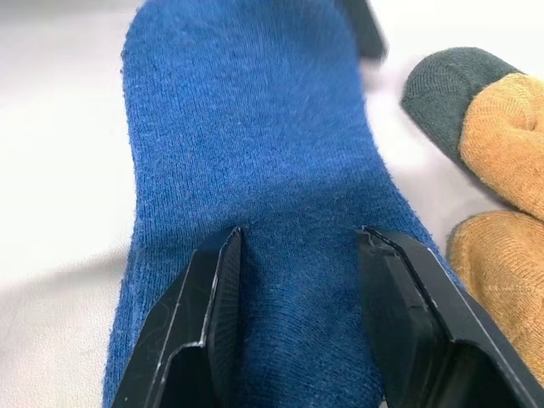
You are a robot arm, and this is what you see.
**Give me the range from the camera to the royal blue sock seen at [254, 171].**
roughly 0.106 metres

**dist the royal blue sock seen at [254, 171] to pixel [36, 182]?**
roughly 0.073 metres

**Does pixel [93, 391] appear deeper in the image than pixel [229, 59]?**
no

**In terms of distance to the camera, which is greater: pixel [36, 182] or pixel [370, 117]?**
pixel [370, 117]

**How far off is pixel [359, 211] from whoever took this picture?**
roughly 0.104 metres

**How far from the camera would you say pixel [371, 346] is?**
roughly 0.082 metres

